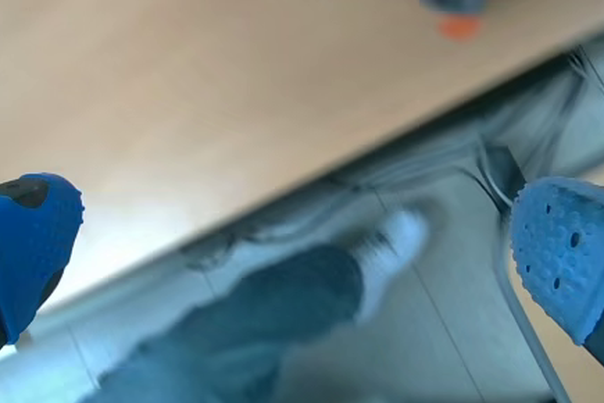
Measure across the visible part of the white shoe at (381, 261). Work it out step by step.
Physical size ≈ 10.2 cm
Opposite edges: (355, 243), (398, 274)
Size in pixels = sqrt((398 - 355)^2 + (274 - 243)^2) = 53 px
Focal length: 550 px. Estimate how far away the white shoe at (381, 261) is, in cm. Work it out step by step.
Depth = focal length * physical size / size in pixels = 550 * 10.2 / 53 = 105.8 cm
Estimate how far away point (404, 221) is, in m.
1.07
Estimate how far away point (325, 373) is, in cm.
122.6
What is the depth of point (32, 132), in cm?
54.9
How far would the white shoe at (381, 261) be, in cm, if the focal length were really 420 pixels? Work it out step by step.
Depth = focal length * physical size / size in pixels = 420 * 10.2 / 53 = 80.8 cm
